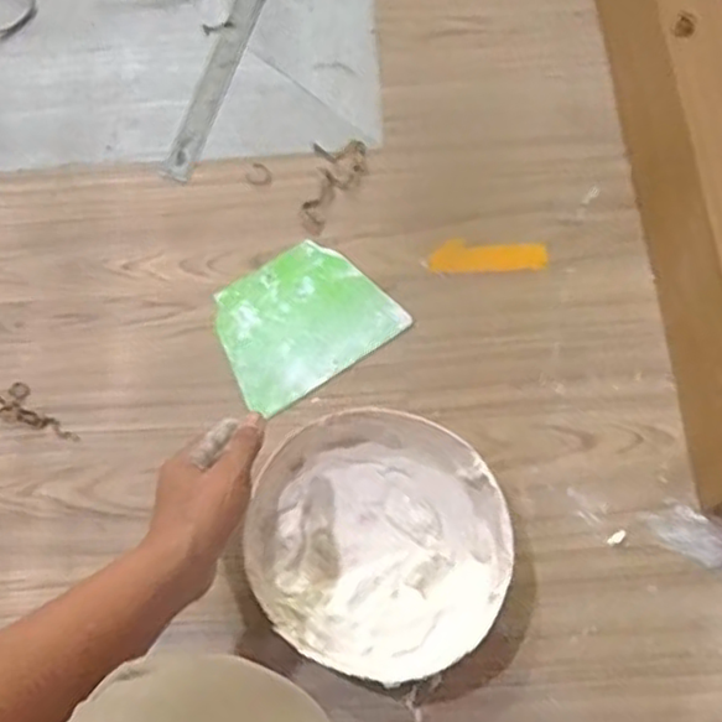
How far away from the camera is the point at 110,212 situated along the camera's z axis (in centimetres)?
77.7

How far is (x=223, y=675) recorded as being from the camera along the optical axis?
0.33m

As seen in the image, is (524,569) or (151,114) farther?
(151,114)

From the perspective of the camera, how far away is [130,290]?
752 mm

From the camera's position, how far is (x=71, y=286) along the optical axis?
748 mm

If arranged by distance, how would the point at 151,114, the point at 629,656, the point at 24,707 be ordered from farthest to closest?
the point at 151,114
the point at 629,656
the point at 24,707

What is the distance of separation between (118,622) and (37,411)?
312 mm

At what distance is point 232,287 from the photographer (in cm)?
75.2

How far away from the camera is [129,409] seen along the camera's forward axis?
71.5 cm

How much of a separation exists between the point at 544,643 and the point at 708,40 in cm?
52.6

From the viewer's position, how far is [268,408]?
2.388ft

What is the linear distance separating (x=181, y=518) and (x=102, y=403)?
242 mm

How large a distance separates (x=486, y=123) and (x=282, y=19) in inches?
9.80

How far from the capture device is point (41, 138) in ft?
2.68

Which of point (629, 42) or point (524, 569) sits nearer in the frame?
point (524, 569)

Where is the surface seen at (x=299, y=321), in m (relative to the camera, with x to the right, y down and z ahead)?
(-0.058, -0.037, 0.747)

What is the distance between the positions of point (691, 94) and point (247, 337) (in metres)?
0.44

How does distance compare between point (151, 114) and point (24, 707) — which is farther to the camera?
point (151, 114)

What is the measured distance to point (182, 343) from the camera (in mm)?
737

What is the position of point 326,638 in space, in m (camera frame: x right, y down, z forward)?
(-0.028, 0.220, 0.633)

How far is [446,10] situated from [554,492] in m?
0.52

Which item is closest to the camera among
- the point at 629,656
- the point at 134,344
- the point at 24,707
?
the point at 24,707

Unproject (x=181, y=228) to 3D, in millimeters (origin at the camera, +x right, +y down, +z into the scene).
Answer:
(-177, -130, 776)
